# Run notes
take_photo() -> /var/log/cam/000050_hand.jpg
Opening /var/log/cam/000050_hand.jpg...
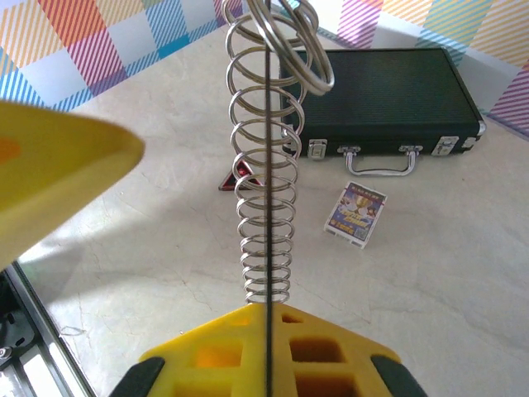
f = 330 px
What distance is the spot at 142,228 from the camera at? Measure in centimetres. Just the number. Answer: 47.2
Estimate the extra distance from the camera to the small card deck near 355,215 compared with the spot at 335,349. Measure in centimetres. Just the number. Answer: 38.2
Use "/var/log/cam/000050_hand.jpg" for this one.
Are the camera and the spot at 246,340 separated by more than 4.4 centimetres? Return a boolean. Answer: true
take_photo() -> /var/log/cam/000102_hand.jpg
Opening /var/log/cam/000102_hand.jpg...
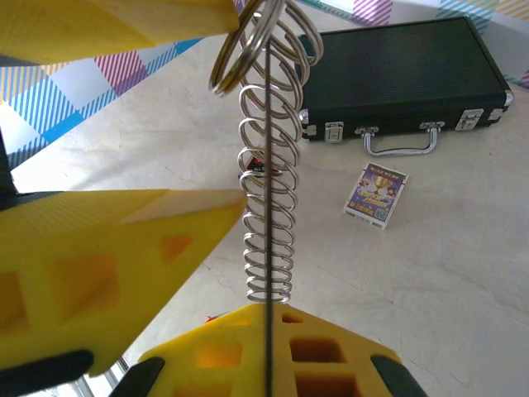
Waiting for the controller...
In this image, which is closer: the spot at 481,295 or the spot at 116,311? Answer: spot at 116,311
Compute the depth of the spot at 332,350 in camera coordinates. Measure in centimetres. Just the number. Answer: 7.0
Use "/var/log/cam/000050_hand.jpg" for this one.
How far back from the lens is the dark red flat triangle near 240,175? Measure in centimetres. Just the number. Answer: 49.4
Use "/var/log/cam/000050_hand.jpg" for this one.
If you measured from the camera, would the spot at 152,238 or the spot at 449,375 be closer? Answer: spot at 449,375
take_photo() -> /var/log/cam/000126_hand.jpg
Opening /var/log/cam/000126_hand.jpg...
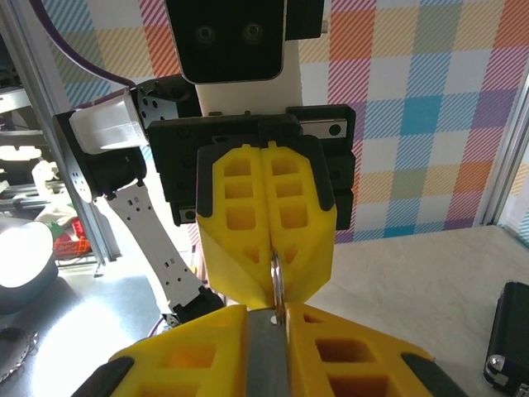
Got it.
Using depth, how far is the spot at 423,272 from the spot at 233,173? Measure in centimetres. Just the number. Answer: 71.7
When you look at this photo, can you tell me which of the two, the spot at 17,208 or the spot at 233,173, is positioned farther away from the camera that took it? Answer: spot at 17,208
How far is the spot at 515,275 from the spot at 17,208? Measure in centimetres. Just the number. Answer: 143.5
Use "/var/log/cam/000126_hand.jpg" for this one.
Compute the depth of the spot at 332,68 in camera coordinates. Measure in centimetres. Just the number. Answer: 65.9
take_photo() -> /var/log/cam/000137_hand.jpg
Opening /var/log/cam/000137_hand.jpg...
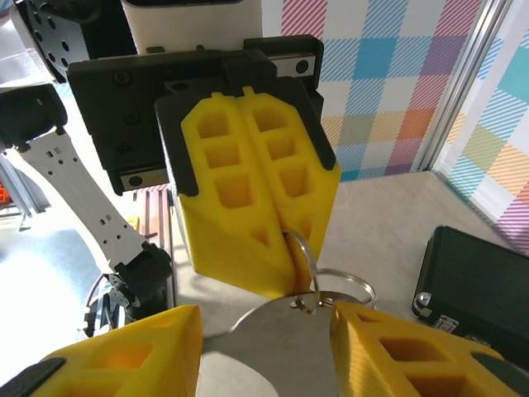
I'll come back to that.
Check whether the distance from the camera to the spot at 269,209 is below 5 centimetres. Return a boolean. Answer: false
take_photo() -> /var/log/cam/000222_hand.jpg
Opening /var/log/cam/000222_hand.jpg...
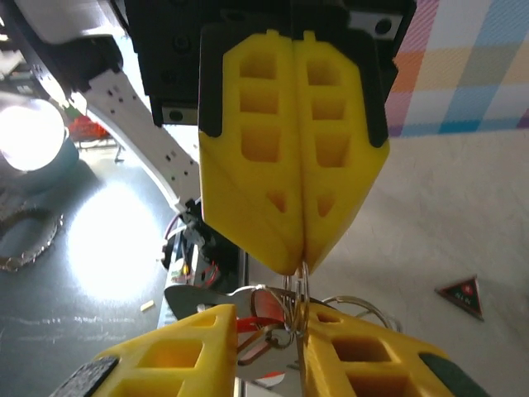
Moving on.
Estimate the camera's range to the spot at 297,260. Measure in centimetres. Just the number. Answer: 7.7
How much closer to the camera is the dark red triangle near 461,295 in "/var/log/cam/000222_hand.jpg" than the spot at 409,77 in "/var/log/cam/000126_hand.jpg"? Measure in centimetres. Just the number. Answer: 22.2
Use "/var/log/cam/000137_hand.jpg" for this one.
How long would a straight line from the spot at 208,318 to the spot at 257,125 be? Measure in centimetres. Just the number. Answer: 51.0
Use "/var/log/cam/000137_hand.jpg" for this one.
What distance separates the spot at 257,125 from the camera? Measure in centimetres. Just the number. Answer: 10.7
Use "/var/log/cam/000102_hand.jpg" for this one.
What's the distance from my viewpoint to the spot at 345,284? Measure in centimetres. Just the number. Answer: 40.9
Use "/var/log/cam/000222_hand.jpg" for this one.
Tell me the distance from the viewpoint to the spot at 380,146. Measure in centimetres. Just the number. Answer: 8.6
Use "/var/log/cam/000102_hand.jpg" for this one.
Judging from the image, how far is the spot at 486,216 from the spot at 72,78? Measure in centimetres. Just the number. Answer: 75.4
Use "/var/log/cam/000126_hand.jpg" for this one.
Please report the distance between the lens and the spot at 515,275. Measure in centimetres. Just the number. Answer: 69.4
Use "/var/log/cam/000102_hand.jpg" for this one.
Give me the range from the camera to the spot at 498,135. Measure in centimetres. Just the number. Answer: 48.8
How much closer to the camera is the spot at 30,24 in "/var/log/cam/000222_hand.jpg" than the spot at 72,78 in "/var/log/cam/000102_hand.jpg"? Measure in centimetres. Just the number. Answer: 31.9
